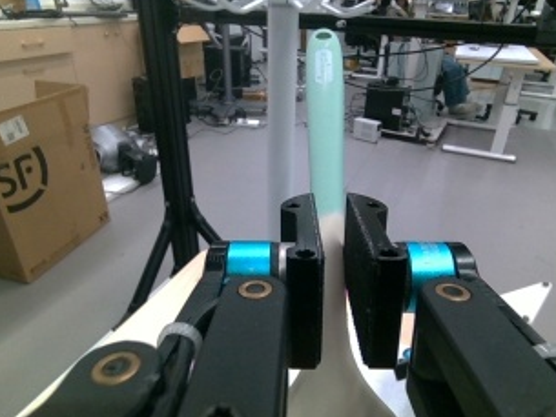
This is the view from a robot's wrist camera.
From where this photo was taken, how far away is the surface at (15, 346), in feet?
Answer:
4.3 ft.
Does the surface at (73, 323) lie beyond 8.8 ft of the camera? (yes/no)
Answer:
No.
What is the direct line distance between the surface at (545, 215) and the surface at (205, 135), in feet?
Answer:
7.8 ft.
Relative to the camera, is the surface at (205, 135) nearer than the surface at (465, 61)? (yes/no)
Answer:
No.
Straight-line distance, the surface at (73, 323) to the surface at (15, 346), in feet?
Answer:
0.6 ft.
